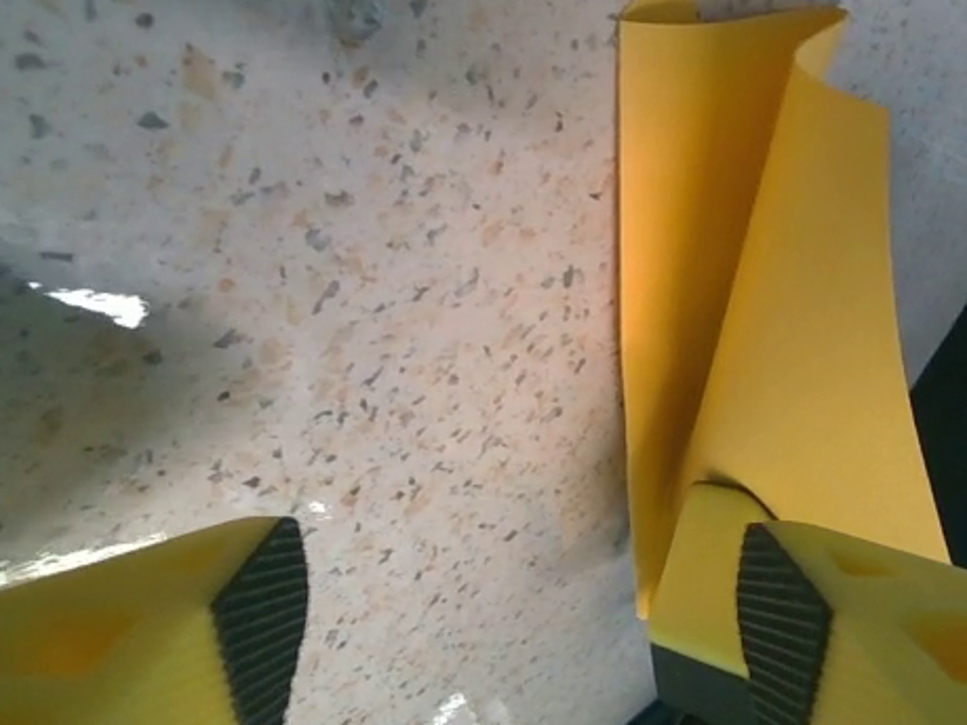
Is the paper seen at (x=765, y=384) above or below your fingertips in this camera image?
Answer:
The paper seen at (x=765, y=384) appears above the fingertips in the camera image.
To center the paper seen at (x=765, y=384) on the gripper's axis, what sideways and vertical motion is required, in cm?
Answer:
Go 4.9 centimeters right and 2.4 centimeters down.
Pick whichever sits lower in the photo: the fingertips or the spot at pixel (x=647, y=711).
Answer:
In the photo, the spot at pixel (x=647, y=711) appears lower than the fingertips.
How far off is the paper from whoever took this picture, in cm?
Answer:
16.4 centimeters.
